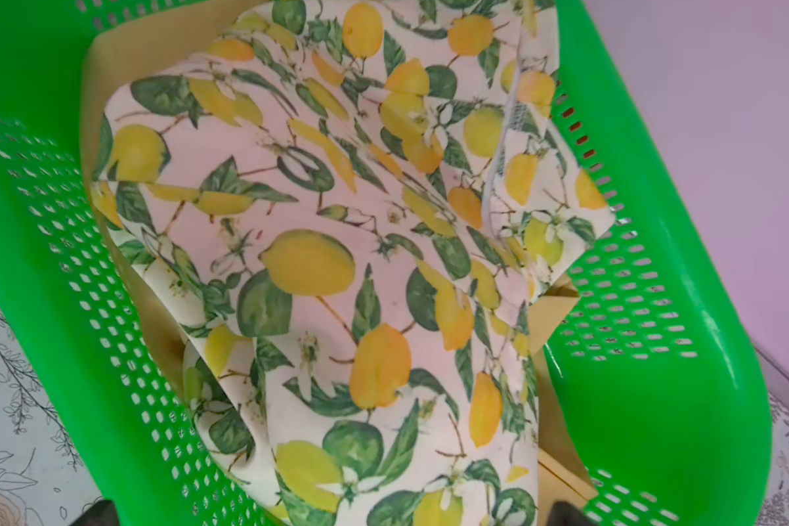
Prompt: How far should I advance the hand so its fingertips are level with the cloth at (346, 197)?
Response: 8.1 centimeters

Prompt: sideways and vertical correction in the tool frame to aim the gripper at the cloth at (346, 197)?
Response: right by 0.3 centimeters, up by 4.0 centimeters

